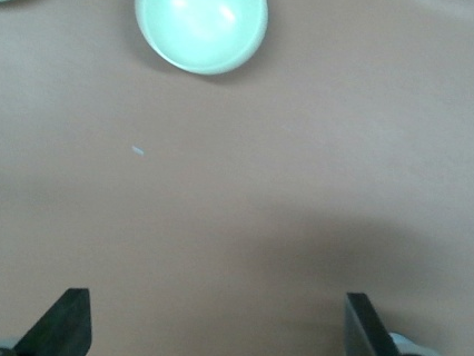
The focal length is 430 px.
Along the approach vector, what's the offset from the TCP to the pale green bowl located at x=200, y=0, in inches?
14.0 inches
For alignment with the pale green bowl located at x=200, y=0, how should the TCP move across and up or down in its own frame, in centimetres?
Left 4.2 centimetres; up 20.9 centimetres
